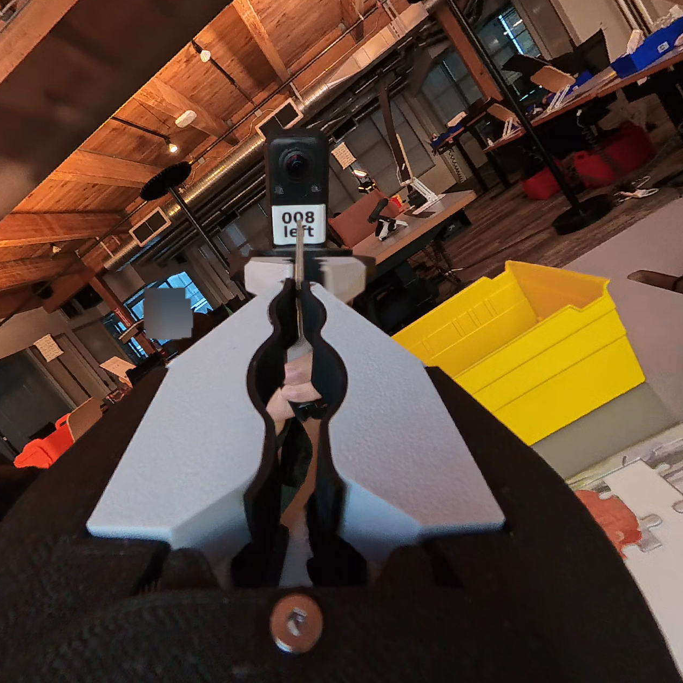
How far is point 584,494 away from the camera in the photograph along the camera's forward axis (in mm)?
341

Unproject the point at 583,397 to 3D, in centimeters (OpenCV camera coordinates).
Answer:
(20.7, 4.8, 40.5)

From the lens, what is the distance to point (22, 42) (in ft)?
7.986

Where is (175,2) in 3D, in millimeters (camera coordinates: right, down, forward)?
(-1079, -2165, 2587)

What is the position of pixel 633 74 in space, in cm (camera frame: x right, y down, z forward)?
(146.8, -137.2, 231.2)

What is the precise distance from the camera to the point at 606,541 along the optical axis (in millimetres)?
68

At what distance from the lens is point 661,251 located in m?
0.588

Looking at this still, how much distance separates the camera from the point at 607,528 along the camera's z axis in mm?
309

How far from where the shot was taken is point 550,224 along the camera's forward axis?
3461 mm

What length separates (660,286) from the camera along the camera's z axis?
0.529 m

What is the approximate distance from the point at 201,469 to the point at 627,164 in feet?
13.718

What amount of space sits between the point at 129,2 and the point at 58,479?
137.20 inches

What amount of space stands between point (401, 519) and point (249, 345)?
52 mm

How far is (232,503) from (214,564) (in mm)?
12

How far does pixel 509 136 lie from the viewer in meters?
4.126

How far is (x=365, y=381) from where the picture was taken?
0.093 meters
